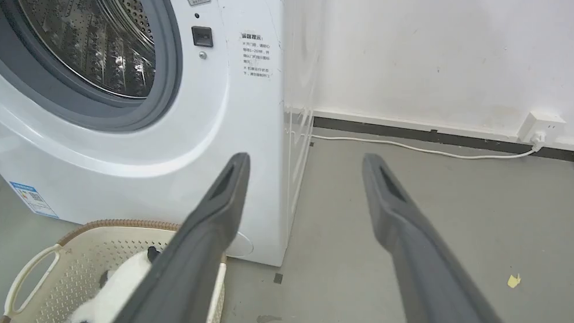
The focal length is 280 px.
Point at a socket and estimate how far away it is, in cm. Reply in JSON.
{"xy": [543, 122], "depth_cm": 80.7}
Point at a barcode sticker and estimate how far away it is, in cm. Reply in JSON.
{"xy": [27, 191], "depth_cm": 58.8}
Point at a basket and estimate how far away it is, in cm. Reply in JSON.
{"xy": [97, 247], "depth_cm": 51.8}
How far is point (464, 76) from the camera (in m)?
0.80
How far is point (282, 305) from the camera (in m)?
0.55
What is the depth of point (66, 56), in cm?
51.1
